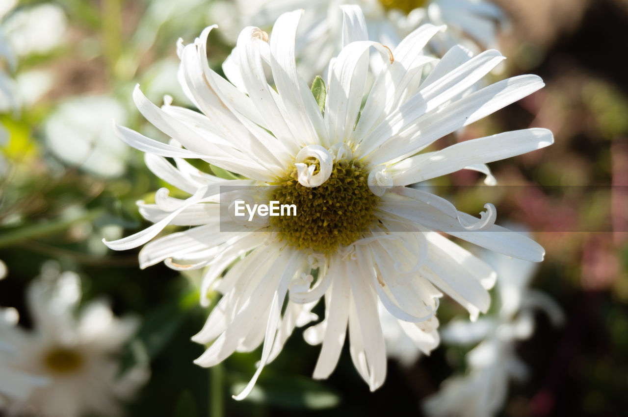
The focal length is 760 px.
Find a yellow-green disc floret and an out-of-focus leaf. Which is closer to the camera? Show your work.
Yellow-green disc floret: pixel (325, 208), depth ≈ 15.8 cm
Out-of-focus leaf: pixel (290, 392), depth ≈ 20.8 cm
Depths: 15.8 < 20.8
Closer: yellow-green disc floret
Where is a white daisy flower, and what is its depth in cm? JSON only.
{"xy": [329, 191], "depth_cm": 15.6}
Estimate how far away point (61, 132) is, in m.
0.22
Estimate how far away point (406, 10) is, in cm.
21.0
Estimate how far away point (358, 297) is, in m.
0.16
